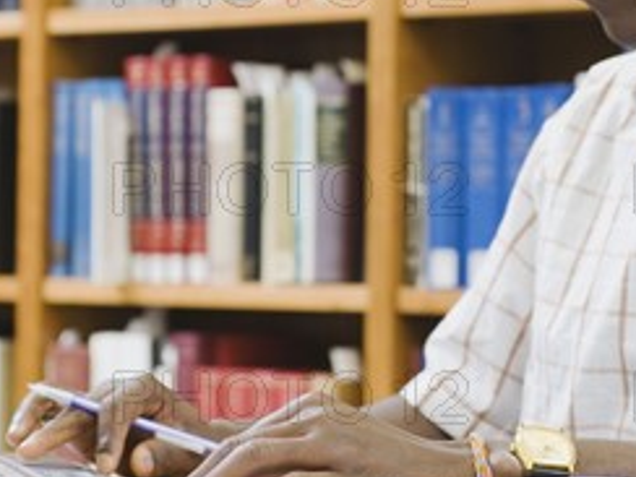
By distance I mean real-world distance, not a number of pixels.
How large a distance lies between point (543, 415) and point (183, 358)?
1.02 metres

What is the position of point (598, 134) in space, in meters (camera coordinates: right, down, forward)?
(0.24, -0.09, 1.92)

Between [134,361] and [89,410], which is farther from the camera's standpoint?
[134,361]

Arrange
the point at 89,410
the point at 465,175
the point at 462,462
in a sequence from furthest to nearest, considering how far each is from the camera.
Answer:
the point at 465,175, the point at 89,410, the point at 462,462

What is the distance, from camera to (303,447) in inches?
49.0

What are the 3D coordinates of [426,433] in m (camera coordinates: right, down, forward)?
(0.09, 0.17, 1.93)

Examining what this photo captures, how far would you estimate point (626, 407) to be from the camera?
5.92ft

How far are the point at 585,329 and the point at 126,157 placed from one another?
1157 millimetres

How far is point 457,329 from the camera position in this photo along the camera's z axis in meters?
1.97

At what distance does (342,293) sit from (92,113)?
457 millimetres

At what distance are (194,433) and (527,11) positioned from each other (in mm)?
1000

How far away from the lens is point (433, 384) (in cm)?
195

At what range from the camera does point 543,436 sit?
137 cm

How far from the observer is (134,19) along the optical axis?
112 inches

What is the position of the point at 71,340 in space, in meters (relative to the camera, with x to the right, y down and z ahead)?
(-0.32, 0.13, 2.94)

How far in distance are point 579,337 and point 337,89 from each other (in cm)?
92

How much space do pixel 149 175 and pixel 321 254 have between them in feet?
0.90

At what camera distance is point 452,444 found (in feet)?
4.38

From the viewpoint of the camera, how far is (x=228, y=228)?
2.78 metres

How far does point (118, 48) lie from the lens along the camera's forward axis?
305 centimetres

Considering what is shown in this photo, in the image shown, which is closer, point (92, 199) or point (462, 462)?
point (462, 462)

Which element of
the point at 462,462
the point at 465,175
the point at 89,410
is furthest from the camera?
the point at 465,175

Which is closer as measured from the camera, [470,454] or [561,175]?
[470,454]
